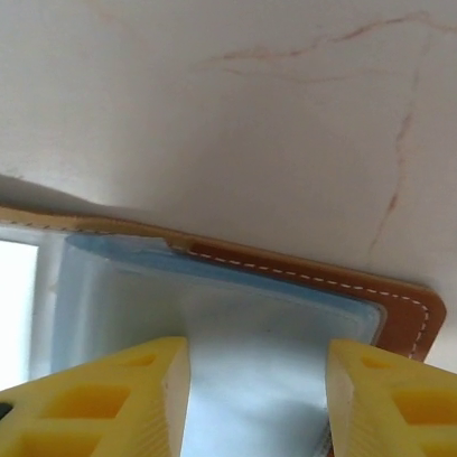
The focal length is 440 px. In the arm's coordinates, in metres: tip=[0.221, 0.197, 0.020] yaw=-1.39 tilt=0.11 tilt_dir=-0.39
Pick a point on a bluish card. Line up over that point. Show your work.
Bluish card: at (233, 308)
Where the gripper would land: (259, 359)
Error right in the image ≈ -0.006 m
Error up in the image ≈ 0.013 m
Image right, in the arm's axes = (cos(yaw), sin(yaw)) = (cos(-1.39), sin(-1.39)) = (0.180, -0.984)
Image up, in the arm's axes = (-sin(yaw), cos(yaw)) = (0.984, 0.180)
Move = error right × image right + error up × image up = -0.006 × (0.180, -0.984) + 0.013 × (0.984, 0.180) = (0.012, 0.008) m
Goal = tip + move = (0.221, 0.197) + (0.012, 0.008) = (0.233, 0.205) m
Length of the move = √(0.012² + 0.008²) = 0.014 m
Lined up already (within 0.02 m)? 0.014 < 0.02, so yes
